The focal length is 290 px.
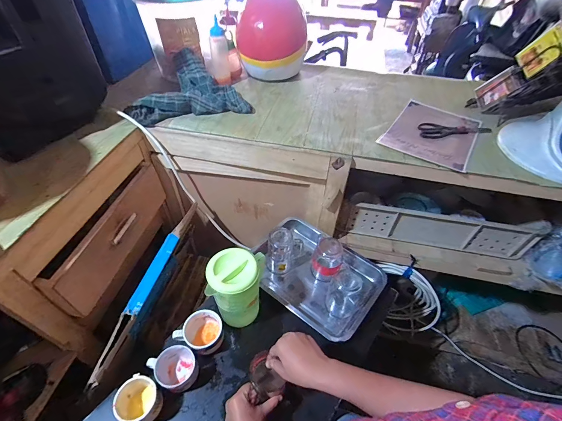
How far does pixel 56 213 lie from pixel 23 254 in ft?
0.318

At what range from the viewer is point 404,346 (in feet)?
4.691

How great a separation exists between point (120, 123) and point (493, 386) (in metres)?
1.808

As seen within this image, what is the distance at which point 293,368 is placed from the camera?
0.467m

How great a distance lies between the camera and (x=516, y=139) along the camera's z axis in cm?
73.7

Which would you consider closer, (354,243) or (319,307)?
(319,307)

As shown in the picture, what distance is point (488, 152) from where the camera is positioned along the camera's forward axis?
2.505 feet

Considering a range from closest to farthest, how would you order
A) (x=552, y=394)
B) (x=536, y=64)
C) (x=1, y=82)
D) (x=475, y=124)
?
(x=1, y=82), (x=536, y=64), (x=475, y=124), (x=552, y=394)

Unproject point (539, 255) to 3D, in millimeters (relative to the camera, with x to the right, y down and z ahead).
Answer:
(785, 139, 879)

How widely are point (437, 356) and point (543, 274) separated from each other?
715 mm

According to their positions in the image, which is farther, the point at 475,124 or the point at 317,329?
the point at 475,124

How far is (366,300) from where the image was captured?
770mm

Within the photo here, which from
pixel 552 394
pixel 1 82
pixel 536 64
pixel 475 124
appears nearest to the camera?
pixel 1 82

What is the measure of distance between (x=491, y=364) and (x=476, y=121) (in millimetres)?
1122

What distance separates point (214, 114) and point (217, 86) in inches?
4.86

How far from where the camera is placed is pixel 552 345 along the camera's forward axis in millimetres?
1279

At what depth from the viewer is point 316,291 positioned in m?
0.782

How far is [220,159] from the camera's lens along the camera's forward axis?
81.8 centimetres

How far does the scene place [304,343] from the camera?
486 mm

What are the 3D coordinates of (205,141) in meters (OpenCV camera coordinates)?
(-0.205, -0.187, 0.777)

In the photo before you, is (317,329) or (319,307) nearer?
(317,329)

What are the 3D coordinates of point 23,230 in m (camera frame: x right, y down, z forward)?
(-0.482, 0.038, 0.527)

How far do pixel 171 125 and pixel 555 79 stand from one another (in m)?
1.061
